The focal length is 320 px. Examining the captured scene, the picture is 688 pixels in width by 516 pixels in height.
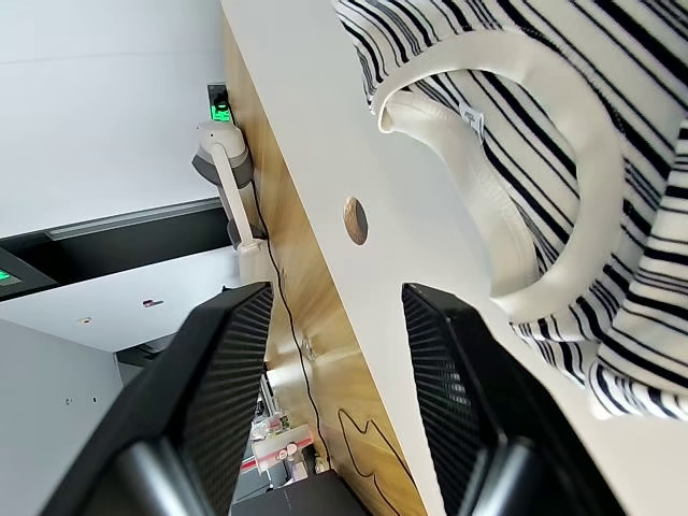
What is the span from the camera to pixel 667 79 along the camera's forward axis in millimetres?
96

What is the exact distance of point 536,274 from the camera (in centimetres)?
15.5

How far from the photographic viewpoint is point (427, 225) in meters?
0.221

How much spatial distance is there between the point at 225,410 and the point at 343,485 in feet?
2.268

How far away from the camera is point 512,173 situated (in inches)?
5.98

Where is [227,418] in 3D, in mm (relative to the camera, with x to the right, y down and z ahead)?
(-25, 30, 68)

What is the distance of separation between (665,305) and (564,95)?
3.22 inches

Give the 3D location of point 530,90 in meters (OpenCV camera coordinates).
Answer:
(0.075, -0.076, 0.133)

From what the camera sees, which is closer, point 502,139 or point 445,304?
point 445,304

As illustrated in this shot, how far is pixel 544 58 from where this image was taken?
0.125m

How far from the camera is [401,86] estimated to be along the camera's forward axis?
0.189 metres

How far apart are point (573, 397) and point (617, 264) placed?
7.1 cm

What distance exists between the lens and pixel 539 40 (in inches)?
4.96

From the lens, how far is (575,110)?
4.73 inches

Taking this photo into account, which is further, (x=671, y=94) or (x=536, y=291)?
(x=536, y=291)

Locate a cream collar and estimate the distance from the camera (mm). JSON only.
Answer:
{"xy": [539, 216], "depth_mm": 146}

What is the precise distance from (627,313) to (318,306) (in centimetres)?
44.6

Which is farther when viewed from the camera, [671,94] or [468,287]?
[468,287]
